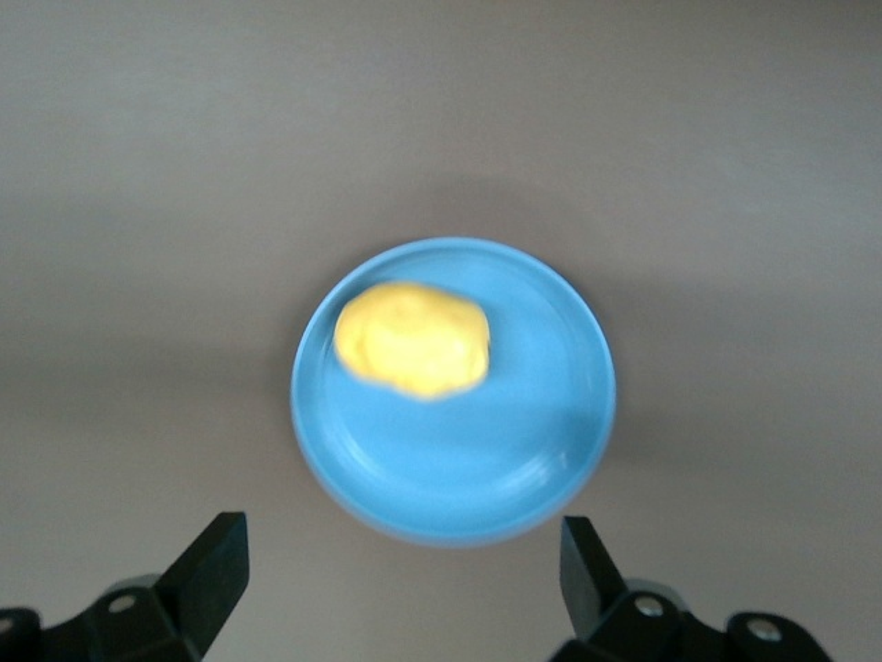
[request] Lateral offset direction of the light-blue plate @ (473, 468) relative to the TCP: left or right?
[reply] right
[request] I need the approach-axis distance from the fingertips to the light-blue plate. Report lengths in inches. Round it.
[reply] 7in
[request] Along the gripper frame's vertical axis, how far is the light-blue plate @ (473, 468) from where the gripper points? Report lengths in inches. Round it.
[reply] 2in down
